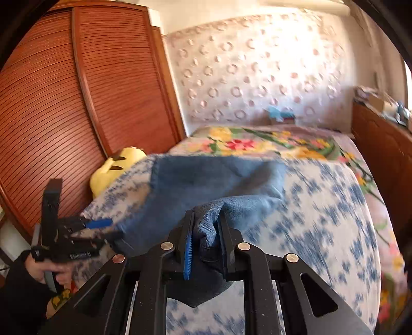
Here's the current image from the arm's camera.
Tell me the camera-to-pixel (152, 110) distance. about 1099 millimeters
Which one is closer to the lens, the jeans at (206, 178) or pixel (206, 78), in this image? the jeans at (206, 178)
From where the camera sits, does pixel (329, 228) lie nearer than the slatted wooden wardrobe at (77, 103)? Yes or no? yes
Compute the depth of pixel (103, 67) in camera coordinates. about 647 millimeters
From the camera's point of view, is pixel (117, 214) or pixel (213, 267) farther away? pixel (117, 214)
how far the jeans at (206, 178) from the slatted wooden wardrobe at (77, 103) about 857 millimeters
